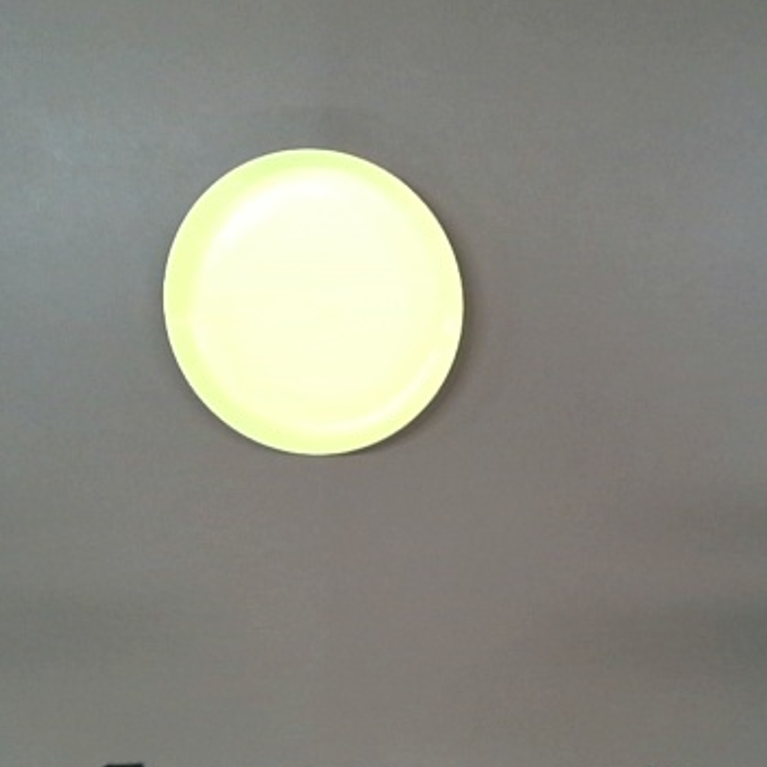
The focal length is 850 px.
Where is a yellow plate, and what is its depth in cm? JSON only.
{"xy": [312, 275], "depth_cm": 52.7}
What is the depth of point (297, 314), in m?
0.53
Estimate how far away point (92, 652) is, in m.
0.59
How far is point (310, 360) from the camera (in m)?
0.54
